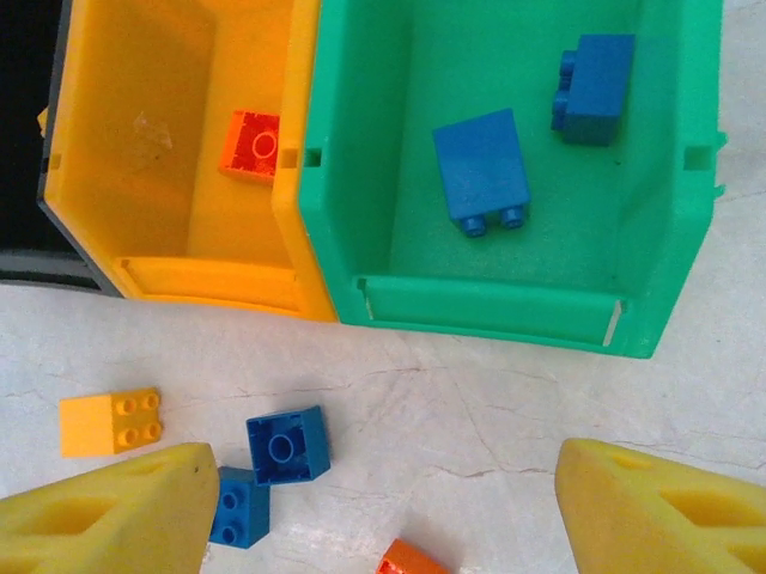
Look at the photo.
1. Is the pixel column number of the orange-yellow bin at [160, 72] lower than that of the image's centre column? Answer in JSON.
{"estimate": "yes"}
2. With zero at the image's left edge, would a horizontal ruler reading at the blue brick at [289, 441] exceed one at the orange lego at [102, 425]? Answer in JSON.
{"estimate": "yes"}
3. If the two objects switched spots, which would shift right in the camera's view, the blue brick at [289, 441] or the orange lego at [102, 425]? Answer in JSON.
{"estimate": "the orange lego"}
